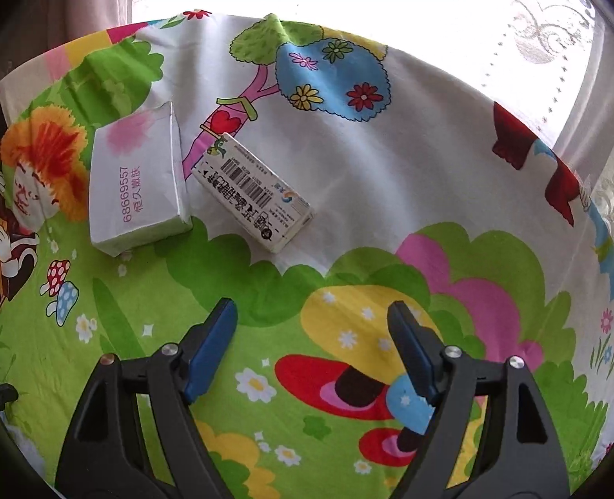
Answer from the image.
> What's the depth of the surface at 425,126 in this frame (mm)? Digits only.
130
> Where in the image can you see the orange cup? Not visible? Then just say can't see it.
can't see it
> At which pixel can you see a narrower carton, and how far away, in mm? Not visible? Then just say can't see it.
253,193, 125 millimeters
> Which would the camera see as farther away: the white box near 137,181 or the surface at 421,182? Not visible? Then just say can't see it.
surface at 421,182
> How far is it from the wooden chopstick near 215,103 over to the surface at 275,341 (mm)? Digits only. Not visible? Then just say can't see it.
can't see it
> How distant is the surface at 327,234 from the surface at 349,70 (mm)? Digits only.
125
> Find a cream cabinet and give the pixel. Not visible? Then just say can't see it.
can't see it
